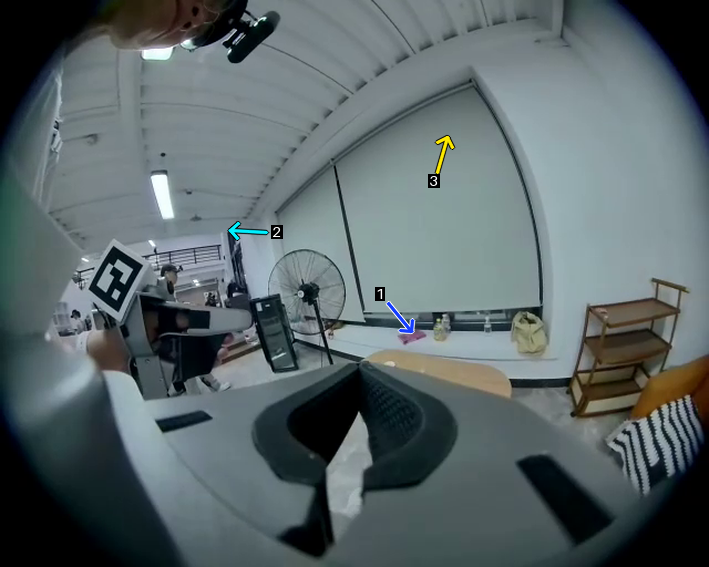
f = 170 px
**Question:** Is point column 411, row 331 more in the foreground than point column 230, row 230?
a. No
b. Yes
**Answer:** b. Yes

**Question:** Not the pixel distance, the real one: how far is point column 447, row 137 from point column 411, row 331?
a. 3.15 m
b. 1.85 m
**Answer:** b. 1.85 m

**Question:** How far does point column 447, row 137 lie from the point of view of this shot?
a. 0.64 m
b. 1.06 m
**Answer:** b. 1.06 m

